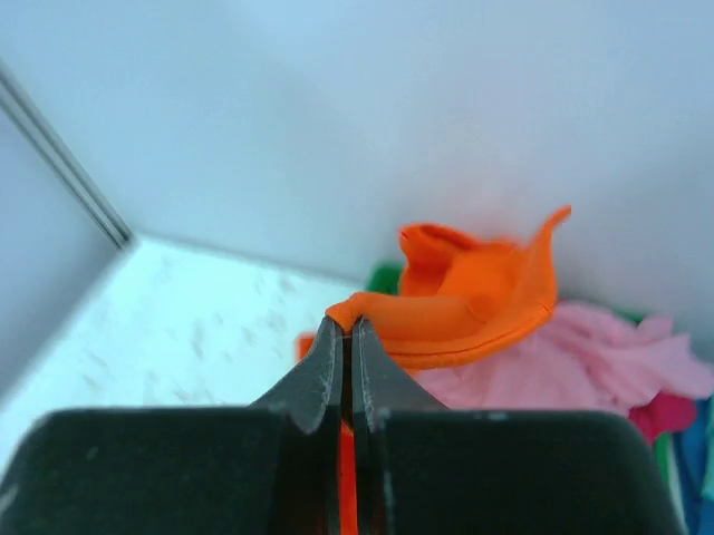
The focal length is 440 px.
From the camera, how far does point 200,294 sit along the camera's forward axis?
30.04 inches

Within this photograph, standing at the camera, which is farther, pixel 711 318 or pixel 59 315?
pixel 59 315

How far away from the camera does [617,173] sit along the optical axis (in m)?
0.42

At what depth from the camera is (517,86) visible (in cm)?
39.6

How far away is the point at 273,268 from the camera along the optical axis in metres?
0.77

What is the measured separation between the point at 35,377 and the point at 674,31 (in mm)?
914

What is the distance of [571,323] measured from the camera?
1.761 ft

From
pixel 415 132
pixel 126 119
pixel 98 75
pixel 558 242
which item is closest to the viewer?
pixel 415 132

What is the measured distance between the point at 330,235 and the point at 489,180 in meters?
0.25

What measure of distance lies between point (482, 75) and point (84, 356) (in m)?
0.72

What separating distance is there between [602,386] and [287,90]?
49.0 centimetres

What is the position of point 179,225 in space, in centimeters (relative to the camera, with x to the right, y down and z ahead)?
(-30.7, -7.5, 75.9)

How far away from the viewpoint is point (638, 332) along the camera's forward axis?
0.54 m

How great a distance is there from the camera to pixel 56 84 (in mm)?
591

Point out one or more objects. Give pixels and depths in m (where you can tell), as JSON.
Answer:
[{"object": "rumpled light pink t-shirt", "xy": [558, 362], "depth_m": 0.504}, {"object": "soft bright orange cloth t-shirt", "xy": [473, 308]}]

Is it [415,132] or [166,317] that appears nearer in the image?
[415,132]

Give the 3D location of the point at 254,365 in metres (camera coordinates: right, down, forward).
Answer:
(-0.152, 0.147, 0.663)

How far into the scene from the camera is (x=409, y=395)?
3.29 inches
